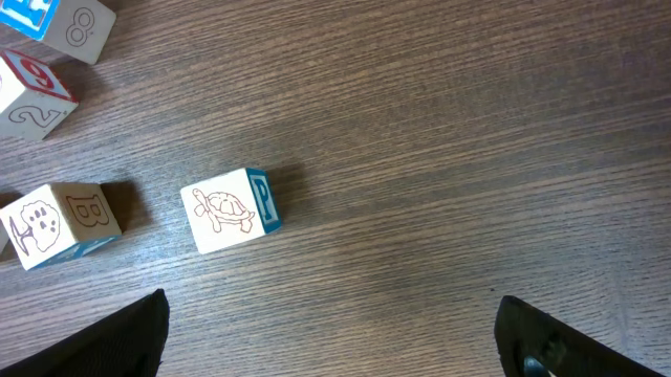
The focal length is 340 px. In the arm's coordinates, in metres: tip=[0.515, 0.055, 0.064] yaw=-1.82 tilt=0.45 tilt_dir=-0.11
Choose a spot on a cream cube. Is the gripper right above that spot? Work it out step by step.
Cream cube: pixel (59, 223)
Where the gripper would land: (342, 261)
Error right in the picture ≈ -0.125 m
Error up in the picture ≈ 0.019 m
Picture right, in the arm's axes = (cos(yaw), sin(yaw)) = (cos(-1.82), sin(-1.82)) = (-0.247, -0.969)
Picture up, in the arm's axes = (-sin(yaw), cos(yaw)) = (0.969, -0.247)
Move = error right · picture right + error up · picture up = -0.125 · (-0.247, -0.969) + 0.019 · (0.969, -0.247) = (0.049, 0.116) m
Goal = tip + move = (0.515, 0.055) + (0.049, 0.116) = (0.564, 0.171) m
Distance to move = √(0.049² + 0.116²) = 0.126 m
Lined up (within 0.02 m)? 0.126 ≥ 0.02, so no
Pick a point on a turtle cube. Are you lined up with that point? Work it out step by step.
Turtle cube: pixel (229, 200)
Where the gripper would land: (342, 261)
Error right in the picture ≈ -0.046 m
Error up in the picture ≈ 0.030 m
Picture right, in the arm's axes = (cos(yaw), sin(yaw)) = (cos(-1.82), sin(-1.82)) = (-0.247, -0.969)
Picture up, in the arm's axes = (-sin(yaw), cos(yaw)) = (0.969, -0.247)
Move = error right · picture right + error up · picture up = -0.046 · (-0.247, -0.969) + 0.030 · (0.969, -0.247) = (0.040, 0.037) m
Goal = tip + move = (0.515, 0.055) + (0.040, 0.037) = (0.555, 0.092) m
Distance to move = √(0.040² + 0.037²) = 0.054 m
Lined up (within 0.02 m)? 0.054 ≥ 0.02, so no
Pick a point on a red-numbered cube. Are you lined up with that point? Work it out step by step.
Red-numbered cube: pixel (38, 103)
Where the gripper would land: (342, 261)
Error right in the picture ≈ -0.146 m
Error up in the picture ≈ 0.075 m
Picture right, in the arm's axes = (cos(yaw), sin(yaw)) = (cos(-1.82), sin(-1.82)) = (-0.247, -0.969)
Picture up, in the arm's axes = (-sin(yaw), cos(yaw)) = (0.969, -0.247)
Move = error right · picture right + error up · picture up = -0.146 · (-0.247, -0.969) + 0.075 · (0.969, -0.247) = (0.109, 0.123) m
Goal = tip + move = (0.515, 0.055) + (0.109, 0.123) = (0.624, 0.178) m
Distance to move = √(0.109² + 0.123²) = 0.164 m
Lined up (within 0.02 m)? 0.164 ≥ 0.02, so no
